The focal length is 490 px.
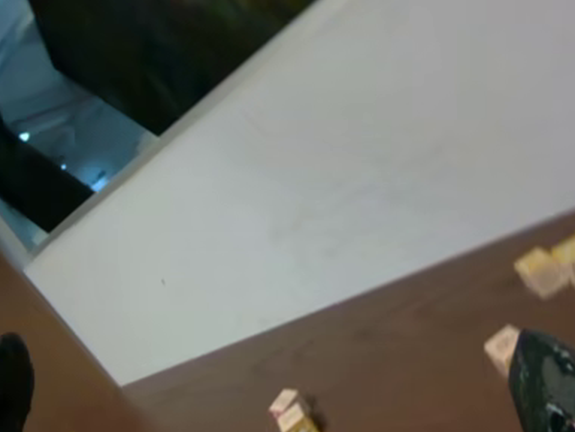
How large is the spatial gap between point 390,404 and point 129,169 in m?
0.545

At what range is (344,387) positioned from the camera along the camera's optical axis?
1.821 ft

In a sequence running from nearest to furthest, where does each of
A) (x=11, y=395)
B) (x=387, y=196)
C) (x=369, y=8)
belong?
(x=11, y=395)
(x=369, y=8)
(x=387, y=196)

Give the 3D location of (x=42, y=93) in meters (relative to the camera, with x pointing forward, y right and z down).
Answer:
(1.044, -0.549, -0.274)

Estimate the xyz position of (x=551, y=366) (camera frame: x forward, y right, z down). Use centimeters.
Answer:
(8.4, 4.4, 2.5)

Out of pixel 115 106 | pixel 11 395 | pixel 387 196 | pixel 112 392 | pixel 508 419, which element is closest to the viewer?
pixel 11 395

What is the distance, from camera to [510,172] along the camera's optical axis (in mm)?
562

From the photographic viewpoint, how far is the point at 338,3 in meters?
0.544

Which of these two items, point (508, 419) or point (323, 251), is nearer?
point (508, 419)

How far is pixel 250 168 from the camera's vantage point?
69.3cm

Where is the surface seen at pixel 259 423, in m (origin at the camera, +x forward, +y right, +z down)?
(0.602, -0.036, 0.254)

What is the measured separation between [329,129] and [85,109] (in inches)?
24.71

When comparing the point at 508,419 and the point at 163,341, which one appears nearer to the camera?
the point at 508,419

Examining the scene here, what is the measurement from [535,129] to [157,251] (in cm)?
61.1

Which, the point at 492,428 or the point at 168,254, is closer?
the point at 492,428

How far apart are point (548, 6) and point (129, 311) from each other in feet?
2.799

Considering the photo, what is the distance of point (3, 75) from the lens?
1.078 metres

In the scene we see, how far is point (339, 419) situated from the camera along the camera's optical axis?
1.683 feet

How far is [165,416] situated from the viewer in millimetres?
804

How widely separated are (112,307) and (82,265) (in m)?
0.105

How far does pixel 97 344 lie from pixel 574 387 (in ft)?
3.692

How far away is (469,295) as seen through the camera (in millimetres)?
554

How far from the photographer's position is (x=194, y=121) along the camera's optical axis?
693 millimetres
